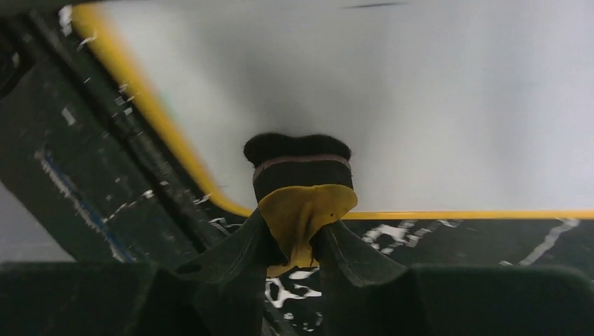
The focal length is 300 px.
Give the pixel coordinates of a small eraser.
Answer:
[301, 188]

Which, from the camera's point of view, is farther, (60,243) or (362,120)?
(60,243)

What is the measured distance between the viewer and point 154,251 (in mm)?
87

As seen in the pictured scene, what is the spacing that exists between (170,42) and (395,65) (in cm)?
12.6

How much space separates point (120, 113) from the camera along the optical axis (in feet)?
0.655

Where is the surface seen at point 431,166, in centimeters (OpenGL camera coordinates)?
(7.4, 0.3, -16.6)

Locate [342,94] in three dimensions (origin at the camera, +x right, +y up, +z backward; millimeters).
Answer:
(24, 41, -163)

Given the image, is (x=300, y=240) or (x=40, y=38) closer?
(x=300, y=240)

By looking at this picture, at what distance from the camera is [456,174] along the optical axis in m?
0.165

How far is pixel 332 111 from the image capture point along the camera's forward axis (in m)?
0.167

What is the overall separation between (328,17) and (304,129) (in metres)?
0.059

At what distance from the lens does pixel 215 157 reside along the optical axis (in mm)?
195

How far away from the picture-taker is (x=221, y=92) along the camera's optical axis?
0.177 m

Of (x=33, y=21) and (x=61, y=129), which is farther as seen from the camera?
(x=61, y=129)

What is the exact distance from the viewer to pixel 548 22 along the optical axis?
0.132 m

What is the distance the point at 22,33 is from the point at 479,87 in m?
0.274

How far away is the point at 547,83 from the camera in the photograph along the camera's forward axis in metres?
0.140

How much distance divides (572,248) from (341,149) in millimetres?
138
